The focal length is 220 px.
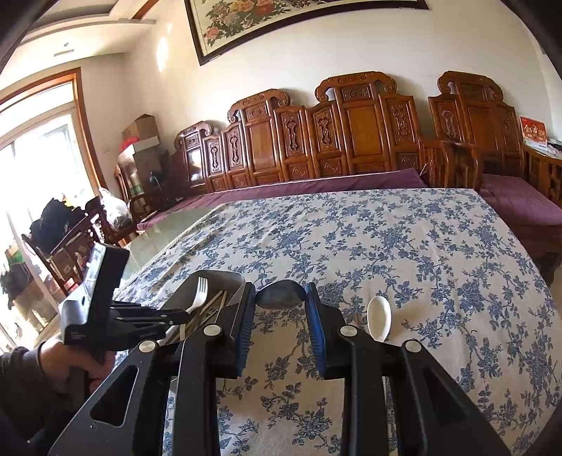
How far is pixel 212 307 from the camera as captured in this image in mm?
353

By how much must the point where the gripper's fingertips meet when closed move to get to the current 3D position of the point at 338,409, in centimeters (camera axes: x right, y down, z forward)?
(6.0, 14.4, 3.7)

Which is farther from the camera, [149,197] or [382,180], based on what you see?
[149,197]

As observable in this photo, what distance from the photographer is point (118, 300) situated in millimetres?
443

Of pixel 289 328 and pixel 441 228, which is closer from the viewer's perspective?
pixel 289 328

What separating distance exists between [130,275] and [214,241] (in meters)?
0.298

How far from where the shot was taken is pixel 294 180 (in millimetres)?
1403

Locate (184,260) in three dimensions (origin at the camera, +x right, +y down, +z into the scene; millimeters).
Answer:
(-257, 64, 543)

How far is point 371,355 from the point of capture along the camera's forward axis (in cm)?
6.1

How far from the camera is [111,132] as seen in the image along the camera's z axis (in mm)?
1650

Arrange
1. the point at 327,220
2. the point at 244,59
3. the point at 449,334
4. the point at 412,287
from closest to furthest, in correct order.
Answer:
1. the point at 449,334
2. the point at 412,287
3. the point at 327,220
4. the point at 244,59

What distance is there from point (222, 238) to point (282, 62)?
1337 millimetres

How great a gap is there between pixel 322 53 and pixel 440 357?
1.585m

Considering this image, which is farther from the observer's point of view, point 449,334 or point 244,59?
point 244,59

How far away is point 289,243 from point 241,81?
1.486 metres

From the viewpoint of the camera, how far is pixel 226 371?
0.203 ft

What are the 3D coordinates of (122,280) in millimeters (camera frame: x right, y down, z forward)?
(-490, 135, 534)

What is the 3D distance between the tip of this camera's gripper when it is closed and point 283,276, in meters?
0.265

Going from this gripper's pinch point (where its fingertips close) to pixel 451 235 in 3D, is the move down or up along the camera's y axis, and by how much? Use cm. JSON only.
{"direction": "up", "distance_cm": 4.0}

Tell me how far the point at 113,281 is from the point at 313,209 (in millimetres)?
538

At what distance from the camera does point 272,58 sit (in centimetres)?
114.3

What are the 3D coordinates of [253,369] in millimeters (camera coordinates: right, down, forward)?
(-33, 169, 236)

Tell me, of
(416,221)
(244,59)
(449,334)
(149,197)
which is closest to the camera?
(449,334)

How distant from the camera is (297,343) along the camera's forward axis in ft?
0.849

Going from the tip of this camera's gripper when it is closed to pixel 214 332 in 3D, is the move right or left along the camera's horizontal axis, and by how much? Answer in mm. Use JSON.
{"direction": "left", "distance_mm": 26}

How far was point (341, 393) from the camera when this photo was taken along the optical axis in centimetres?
18.2

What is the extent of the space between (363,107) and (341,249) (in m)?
1.101
